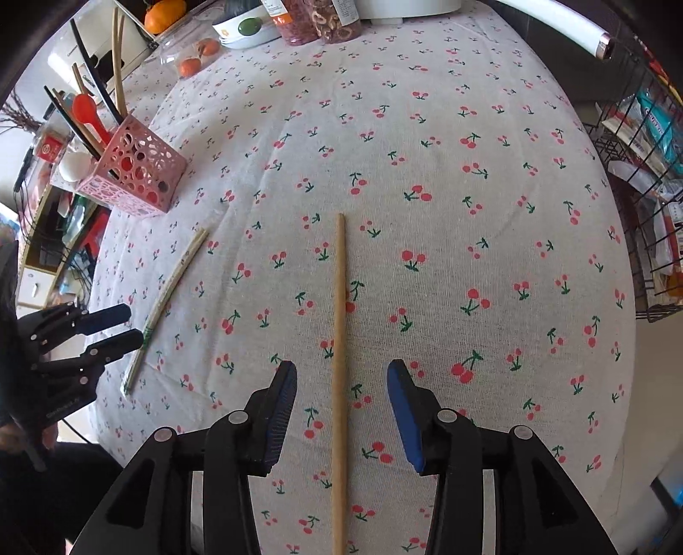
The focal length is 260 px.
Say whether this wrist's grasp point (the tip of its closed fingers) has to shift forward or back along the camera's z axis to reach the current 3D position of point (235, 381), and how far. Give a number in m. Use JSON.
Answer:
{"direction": "forward", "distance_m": 0.030}

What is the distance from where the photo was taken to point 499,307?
0.125m

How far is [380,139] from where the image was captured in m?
0.164

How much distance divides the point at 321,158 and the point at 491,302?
150 millimetres

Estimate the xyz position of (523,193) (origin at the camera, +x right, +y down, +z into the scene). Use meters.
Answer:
(0.115, -0.069, 0.130)

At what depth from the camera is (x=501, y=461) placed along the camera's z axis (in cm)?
6.1

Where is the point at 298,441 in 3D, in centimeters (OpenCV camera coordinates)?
(-2.7, 8.3, 13.9)

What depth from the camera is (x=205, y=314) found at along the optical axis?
0.176m

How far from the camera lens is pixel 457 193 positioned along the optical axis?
0.469 ft

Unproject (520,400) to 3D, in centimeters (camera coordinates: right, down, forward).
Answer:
(9.4, 5.3, 11.0)

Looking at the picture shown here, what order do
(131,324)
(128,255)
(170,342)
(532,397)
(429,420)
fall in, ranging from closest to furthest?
(429,420), (532,397), (170,342), (131,324), (128,255)

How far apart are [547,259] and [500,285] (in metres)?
0.038

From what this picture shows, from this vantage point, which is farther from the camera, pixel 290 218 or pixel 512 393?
pixel 290 218

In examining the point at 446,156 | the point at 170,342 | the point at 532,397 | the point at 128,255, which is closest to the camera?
the point at 532,397

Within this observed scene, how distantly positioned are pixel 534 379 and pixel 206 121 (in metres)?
0.385

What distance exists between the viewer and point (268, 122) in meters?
0.198

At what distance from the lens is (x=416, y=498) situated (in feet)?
0.369

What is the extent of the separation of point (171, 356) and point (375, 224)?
18.8 cm

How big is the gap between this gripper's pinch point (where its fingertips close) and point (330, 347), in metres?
0.022

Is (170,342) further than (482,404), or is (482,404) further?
(170,342)

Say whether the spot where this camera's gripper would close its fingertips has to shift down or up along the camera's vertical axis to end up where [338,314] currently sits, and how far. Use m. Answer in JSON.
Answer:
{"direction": "up", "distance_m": 0.028}

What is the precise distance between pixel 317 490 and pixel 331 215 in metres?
0.173

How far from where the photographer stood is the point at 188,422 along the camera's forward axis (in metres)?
0.164

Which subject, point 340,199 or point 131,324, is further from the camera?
point 131,324

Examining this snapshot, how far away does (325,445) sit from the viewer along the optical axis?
0.440 feet

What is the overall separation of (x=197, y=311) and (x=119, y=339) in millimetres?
73

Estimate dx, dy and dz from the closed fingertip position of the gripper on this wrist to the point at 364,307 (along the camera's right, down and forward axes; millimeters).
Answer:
(11, -33, 17)
